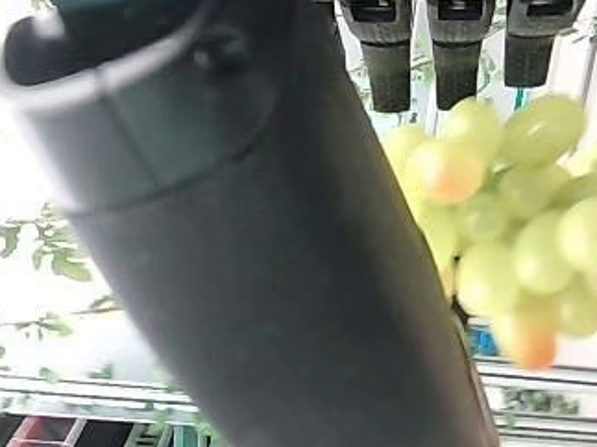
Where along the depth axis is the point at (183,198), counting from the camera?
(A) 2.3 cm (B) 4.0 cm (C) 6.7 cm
(C)

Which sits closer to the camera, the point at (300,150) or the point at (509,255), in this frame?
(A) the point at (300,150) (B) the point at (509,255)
(A)

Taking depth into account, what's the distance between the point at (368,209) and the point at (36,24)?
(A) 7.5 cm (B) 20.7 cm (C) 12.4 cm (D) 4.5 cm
(D)

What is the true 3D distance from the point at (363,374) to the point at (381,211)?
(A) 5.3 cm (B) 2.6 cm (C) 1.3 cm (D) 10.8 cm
(B)

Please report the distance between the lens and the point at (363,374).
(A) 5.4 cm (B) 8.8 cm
(B)

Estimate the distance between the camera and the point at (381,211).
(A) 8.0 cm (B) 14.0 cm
(A)

